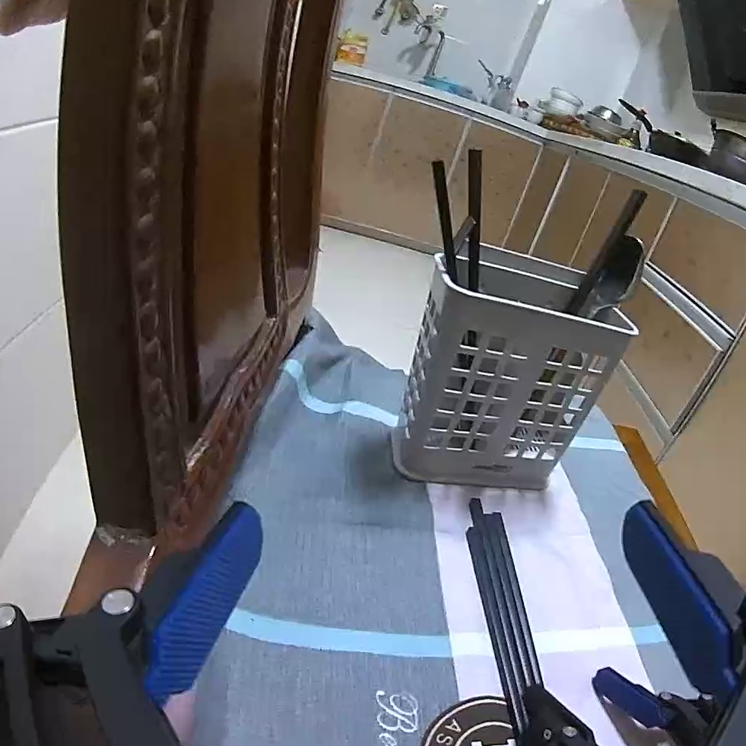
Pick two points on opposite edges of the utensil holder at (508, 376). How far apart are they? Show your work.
Actual span ≈ 18.2 cm
Edge pixels: (491, 486), (544, 261)
Span in pixels = √((544 - 491)² + (486 - 261)²) = 231 px
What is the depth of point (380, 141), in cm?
195.8
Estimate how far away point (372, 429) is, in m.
0.383
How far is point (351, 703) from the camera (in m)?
0.193
